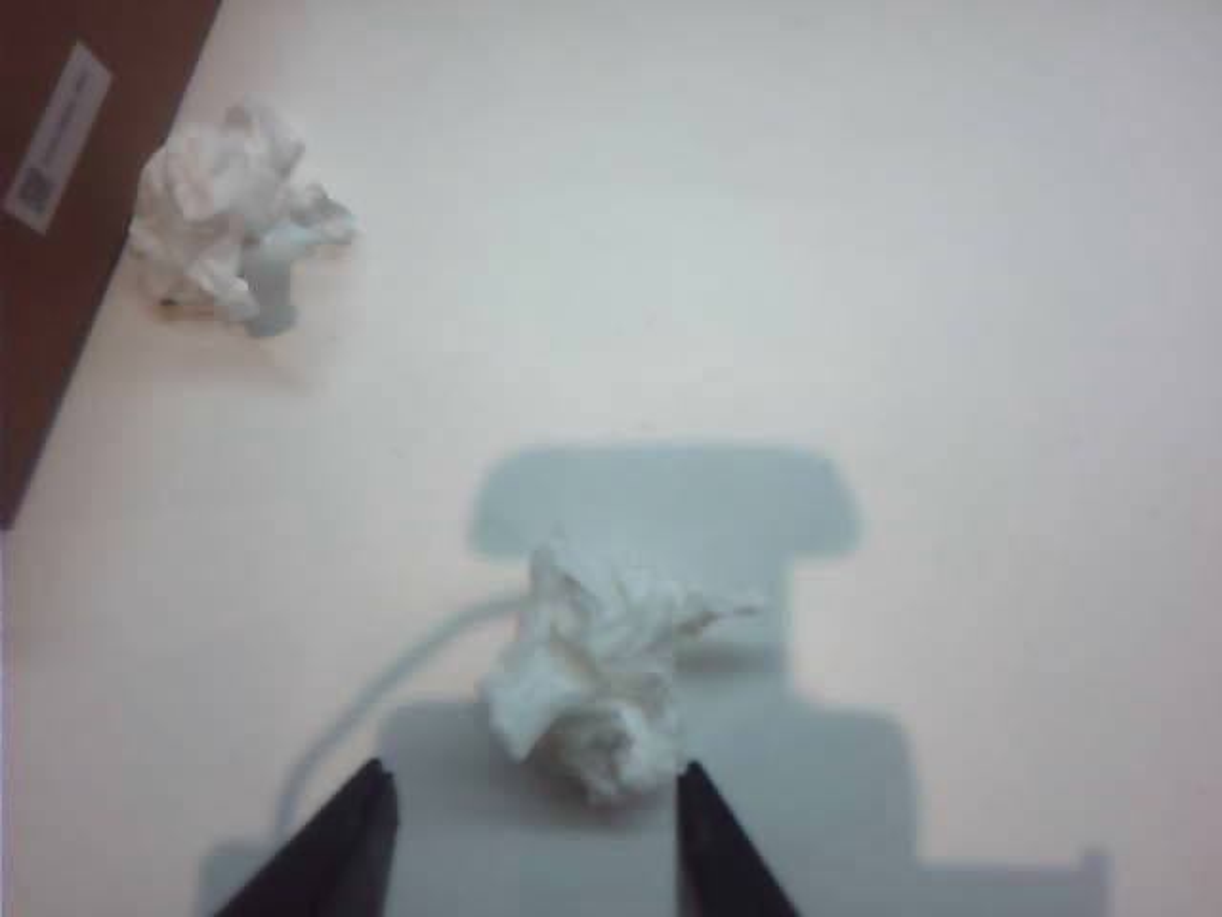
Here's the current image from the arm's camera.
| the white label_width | 1.1 centimetres |
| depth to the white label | 19.2 centimetres |
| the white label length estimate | 4.1 centimetres |
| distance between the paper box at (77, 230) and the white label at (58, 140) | 2.1 centimetres |
